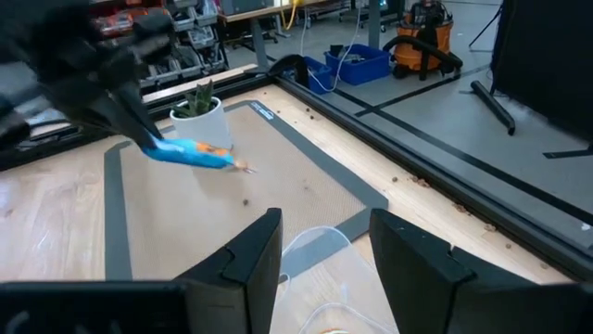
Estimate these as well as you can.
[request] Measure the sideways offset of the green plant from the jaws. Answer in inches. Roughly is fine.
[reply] left: 6
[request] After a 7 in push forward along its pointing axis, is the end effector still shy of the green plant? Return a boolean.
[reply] true
